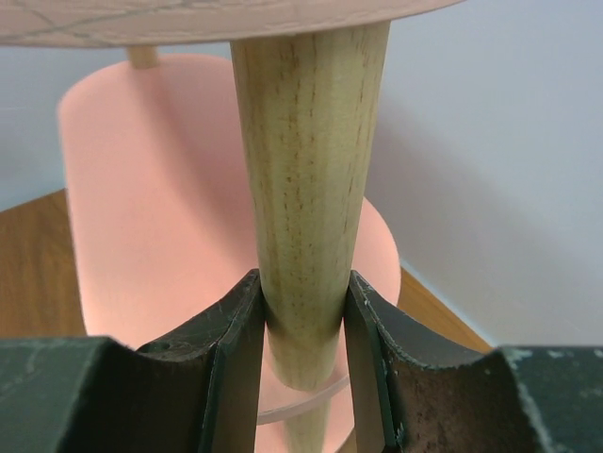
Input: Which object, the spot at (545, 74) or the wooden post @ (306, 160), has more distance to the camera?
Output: The spot at (545, 74)
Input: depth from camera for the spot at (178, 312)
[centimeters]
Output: 19 centimeters
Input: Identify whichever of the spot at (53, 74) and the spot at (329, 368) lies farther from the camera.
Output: The spot at (53, 74)
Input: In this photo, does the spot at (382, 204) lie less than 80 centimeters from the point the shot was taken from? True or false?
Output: True
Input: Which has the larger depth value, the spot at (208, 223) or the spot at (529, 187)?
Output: The spot at (529, 187)
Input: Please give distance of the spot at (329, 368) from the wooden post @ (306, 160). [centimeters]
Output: 11 centimeters
